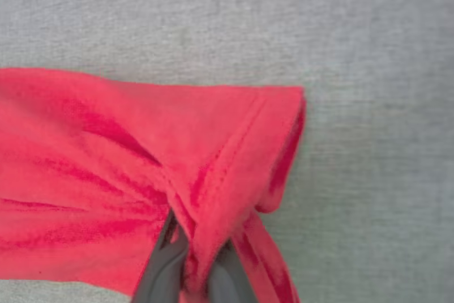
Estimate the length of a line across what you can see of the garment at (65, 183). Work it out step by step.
Physical size ~ 13.0 cm
Endpoints: (59, 280), (74, 72)
Apparent size = sqrt((74 - 59)**2 + (280 - 72)**2) = 209 px
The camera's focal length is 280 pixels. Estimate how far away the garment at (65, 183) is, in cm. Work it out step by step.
Distance = focal length * physical size / apparent size = 280 * 13.0 / 209 = 17.4 cm
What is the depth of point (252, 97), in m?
0.126
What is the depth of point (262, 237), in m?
0.127
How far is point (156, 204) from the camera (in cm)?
14.6
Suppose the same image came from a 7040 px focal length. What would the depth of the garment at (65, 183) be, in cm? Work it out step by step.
Distance = focal length * physical size / apparent size = 7040 * 13.0 / 209 = 437.9 cm
